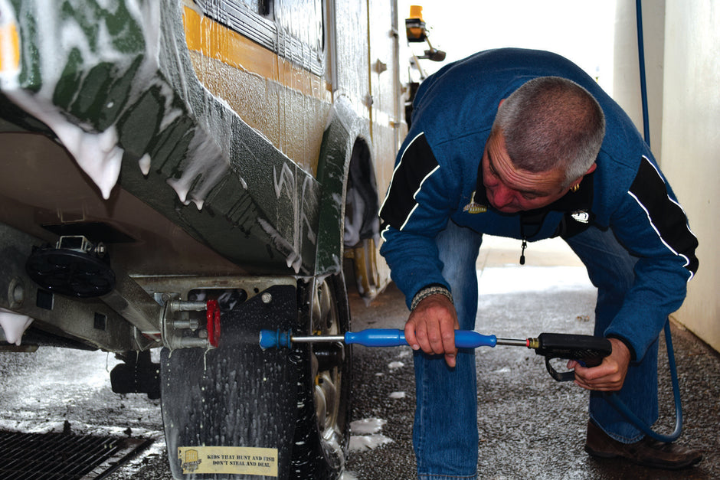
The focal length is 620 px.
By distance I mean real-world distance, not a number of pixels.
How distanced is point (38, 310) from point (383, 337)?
2.63 ft

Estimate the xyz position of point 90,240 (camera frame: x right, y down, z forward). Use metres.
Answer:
(-0.60, 0.00, 1.39)

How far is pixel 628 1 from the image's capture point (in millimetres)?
5602

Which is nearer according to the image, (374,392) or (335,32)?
(335,32)

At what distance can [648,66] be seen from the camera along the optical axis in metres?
4.79

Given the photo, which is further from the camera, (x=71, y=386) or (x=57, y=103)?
(x=71, y=386)

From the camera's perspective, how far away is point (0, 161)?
3.45ft

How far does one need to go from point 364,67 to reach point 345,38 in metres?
0.41

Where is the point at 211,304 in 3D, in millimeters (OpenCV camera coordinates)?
(-385, 166, 1609)

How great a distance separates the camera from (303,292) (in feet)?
5.58

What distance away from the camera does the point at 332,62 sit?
7.02ft

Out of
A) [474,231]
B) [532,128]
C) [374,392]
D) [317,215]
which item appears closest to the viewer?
[532,128]

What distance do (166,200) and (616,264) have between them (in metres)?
1.49

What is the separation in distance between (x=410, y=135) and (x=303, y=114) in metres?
0.31

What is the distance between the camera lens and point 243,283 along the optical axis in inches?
66.9

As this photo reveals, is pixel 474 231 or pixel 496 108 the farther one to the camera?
pixel 474 231

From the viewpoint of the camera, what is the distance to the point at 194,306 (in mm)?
1608

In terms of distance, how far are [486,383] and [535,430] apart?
1.90 feet

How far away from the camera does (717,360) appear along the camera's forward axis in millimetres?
3336

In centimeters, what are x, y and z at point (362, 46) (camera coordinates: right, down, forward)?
(1, -83, 268)

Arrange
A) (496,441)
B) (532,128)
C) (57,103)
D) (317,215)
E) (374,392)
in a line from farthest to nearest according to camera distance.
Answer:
(374,392) > (496,441) > (317,215) > (532,128) > (57,103)

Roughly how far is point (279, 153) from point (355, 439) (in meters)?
1.52

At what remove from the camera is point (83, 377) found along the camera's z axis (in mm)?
3273
